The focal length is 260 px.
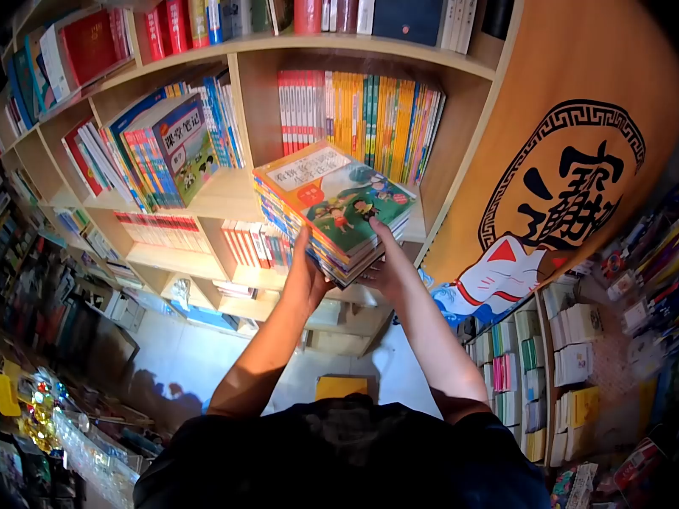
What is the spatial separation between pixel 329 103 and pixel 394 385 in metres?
1.573

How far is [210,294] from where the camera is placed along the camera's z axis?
116.7 centimetres

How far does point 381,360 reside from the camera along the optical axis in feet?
5.312

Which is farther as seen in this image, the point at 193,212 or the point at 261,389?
the point at 193,212

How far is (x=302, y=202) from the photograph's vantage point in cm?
42.5

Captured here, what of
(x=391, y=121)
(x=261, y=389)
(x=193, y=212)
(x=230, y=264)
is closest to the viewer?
(x=261, y=389)

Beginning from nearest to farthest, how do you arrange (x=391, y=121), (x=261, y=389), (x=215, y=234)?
(x=261, y=389), (x=391, y=121), (x=215, y=234)

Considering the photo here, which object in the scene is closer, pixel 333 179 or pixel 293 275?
pixel 293 275

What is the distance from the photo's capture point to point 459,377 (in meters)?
0.345

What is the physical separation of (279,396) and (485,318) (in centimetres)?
134.3

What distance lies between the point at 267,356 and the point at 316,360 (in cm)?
128.3

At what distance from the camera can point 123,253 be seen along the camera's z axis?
0.929 meters

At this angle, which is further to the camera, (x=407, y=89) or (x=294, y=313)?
(x=407, y=89)

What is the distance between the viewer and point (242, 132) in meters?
0.407

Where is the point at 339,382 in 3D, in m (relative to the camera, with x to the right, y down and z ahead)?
(0.003, 0.758, 1.420)

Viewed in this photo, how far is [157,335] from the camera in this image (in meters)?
1.617

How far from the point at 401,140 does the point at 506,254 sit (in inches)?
21.50

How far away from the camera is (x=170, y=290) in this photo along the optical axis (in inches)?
49.27

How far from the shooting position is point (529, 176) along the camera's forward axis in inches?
22.47

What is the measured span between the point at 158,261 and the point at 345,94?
0.988m

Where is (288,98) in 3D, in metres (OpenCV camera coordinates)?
(-0.117, -0.365, 0.525)

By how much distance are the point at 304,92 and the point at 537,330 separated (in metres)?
1.419

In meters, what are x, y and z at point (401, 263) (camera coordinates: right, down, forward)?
(0.093, 0.013, 0.387)
